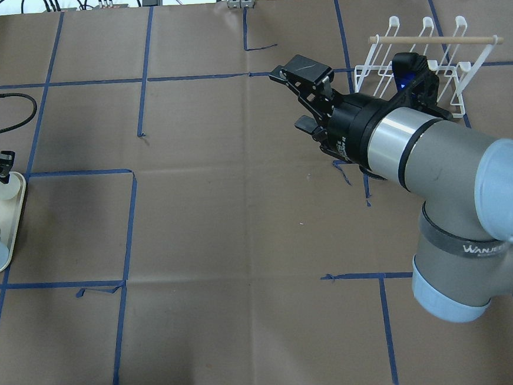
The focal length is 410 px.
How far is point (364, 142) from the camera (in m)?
0.421
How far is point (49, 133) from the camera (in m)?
0.947
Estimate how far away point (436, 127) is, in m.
0.374
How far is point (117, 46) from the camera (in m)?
1.043
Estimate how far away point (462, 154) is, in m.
0.344
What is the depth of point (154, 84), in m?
0.989
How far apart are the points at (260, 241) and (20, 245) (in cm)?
48.9
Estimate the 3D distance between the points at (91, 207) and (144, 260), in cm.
16.8
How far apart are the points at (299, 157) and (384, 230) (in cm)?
22.8
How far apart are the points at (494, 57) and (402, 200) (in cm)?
43.7
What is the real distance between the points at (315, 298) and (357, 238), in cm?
14.4
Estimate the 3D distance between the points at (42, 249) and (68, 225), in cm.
6.6
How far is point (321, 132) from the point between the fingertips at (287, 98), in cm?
8.6
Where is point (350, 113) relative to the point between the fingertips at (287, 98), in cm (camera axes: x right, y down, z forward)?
5.1, 3.9, -12.8
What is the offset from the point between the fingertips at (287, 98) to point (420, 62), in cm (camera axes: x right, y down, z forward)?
12.6, -1.5, -12.5
